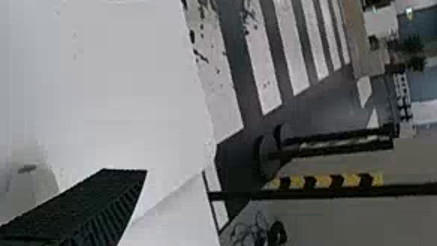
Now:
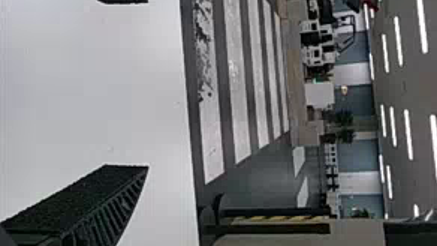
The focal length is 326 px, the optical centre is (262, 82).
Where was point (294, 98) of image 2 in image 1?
[352, 26]
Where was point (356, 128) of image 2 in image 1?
[428, 54]
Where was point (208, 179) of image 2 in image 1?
[266, 109]
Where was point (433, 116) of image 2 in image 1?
out of view
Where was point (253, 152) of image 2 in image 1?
[312, 84]
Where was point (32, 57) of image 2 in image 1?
out of view
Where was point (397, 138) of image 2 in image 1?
out of view
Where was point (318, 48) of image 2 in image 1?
out of view
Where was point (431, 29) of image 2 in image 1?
out of view
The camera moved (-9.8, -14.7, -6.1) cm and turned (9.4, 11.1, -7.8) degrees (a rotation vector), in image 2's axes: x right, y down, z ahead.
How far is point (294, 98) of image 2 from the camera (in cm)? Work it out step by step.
Same point in image 1: (352, 26)
Lens distortion: small
Corrected for the turn = (352, 26) rotated by (-9.4, -11.1, 7.8) degrees = (289, 89)
Disparity in y = 89 - 98 = -9 px, too small to triangulate
Estimated depth ≈ 711.1 cm
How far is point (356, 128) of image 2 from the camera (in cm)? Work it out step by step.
Same point in image 1: (428, 54)
Lens distortion: small
Corrected for the turn = (428, 54) rotated by (-9.4, -11.1, 7.8) degrees = (354, 125)
Disparity in y = 125 - 128 = -3 px, too small to triangulate
Estimated depth ≈ 1333.4 cm
